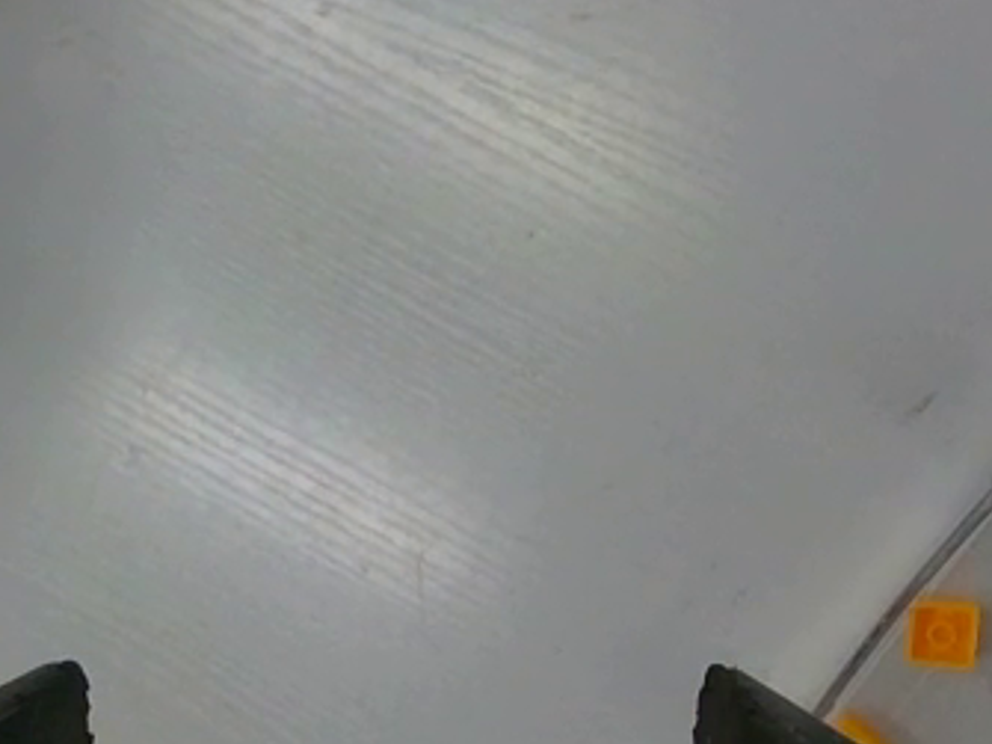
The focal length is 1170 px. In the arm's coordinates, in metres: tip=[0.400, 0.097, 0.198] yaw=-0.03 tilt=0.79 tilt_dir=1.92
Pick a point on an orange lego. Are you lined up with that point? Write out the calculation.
Orange lego: pixel (943, 626)
Where the gripper would land if it went straight down: (649, 521)
Offset right in the image ≈ 0.075 m
Offset up in the image ≈ -0.021 m
Image right, in the arm's axes = (cos(yaw), sin(yaw)) = (cos(-0.03), sin(-0.03)) = (1.000, -0.030)
Image up, in the arm's axes = (-sin(yaw), cos(yaw)) = (0.030, 1.000)
Move = offset right × image right + offset up × image up = 0.075 × (1.000, -0.030) + (-0.021) × (0.030, 1.000) = (0.074, -0.023) m
New position = tip + move = (0.400, 0.097) + (0.074, -0.023) = (0.474, 0.074) m
Length of the move = √(0.074² + (-0.023)²) = 0.077 m
Lined up (within 0.02 m)? 0.077 ≥ 0.02, so no
